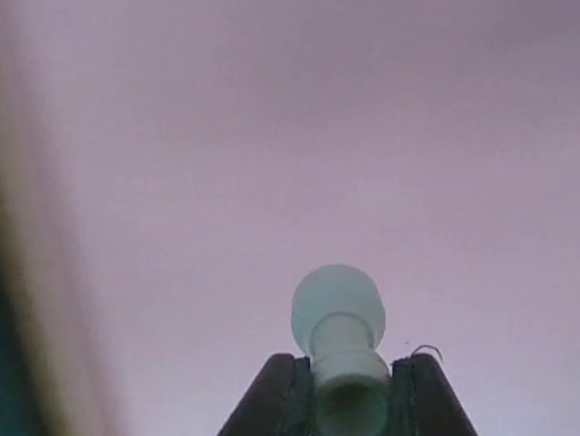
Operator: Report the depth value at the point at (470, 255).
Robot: 7.9 inches
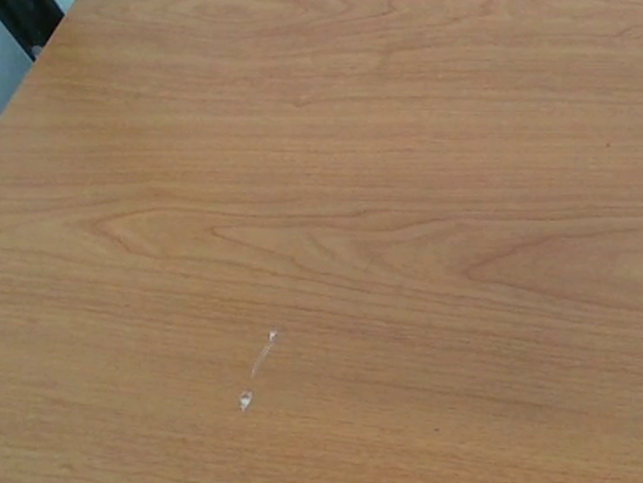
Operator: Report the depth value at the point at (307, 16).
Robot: 17.9 inches
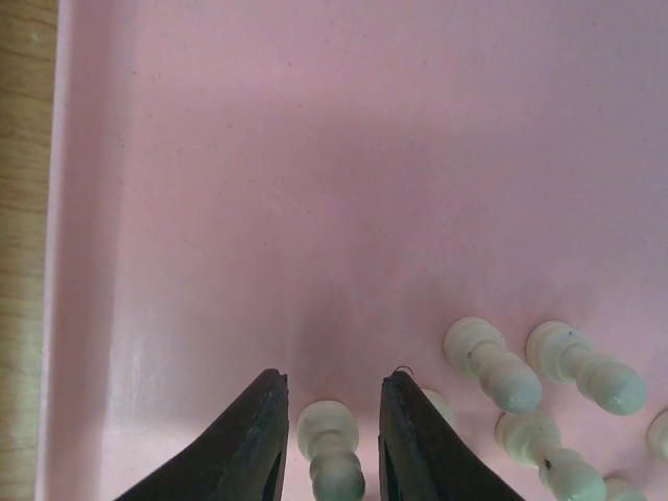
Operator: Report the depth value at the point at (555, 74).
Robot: 4.0 inches
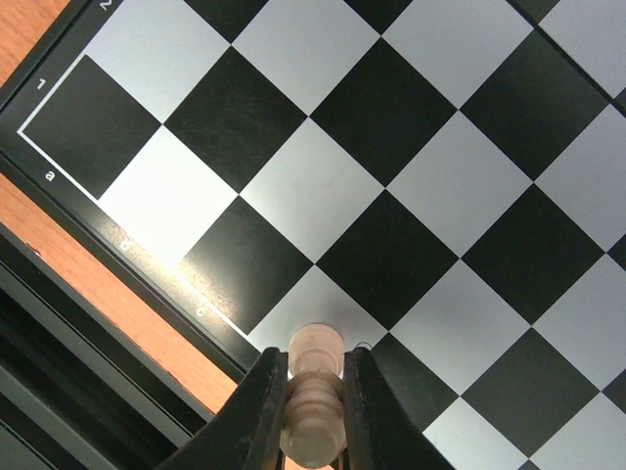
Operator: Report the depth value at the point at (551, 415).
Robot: 4.8 inches
